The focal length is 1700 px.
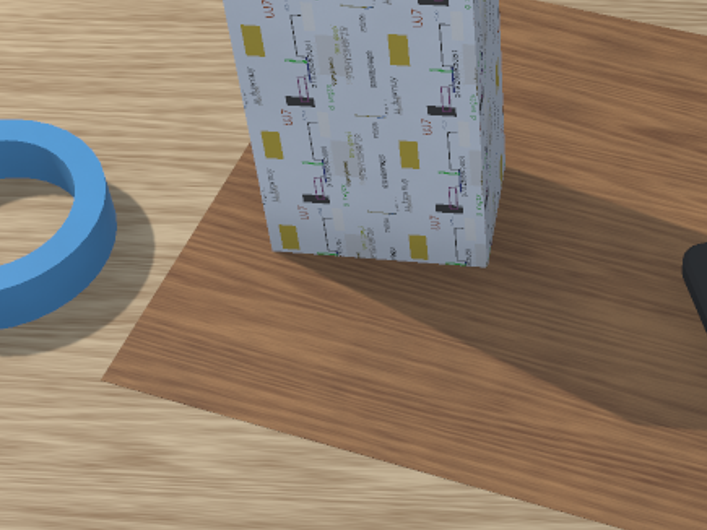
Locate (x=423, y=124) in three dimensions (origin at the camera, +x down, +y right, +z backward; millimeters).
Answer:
(-55, 27, -663)

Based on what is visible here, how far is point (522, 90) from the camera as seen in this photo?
2.597 feet

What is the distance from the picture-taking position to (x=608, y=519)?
0.64 m

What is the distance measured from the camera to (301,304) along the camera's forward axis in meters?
0.72

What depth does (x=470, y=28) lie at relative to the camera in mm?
620

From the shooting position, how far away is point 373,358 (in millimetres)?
696

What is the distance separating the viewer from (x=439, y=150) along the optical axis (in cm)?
67.2

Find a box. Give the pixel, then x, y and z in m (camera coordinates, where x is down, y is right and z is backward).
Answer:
(369, 57), at (-0.078, 0.006, -0.641)

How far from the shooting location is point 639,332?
692 mm

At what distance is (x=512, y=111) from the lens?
2.569 feet

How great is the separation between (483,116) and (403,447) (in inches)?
5.28

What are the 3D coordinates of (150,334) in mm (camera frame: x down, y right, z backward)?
(29, -84, -716)
